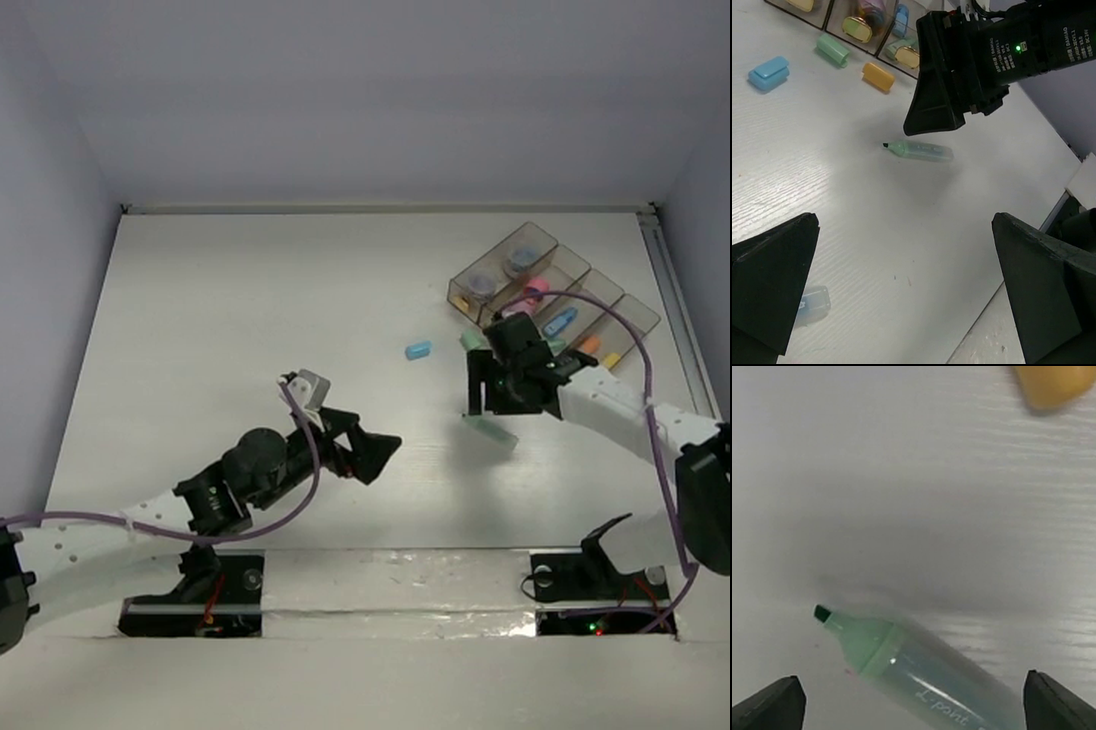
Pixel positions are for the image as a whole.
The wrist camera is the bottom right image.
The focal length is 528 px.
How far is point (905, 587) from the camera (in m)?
0.18
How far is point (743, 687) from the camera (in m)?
0.20
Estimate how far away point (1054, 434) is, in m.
0.16
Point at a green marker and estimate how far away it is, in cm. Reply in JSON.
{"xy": [929, 689], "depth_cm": 18.7}
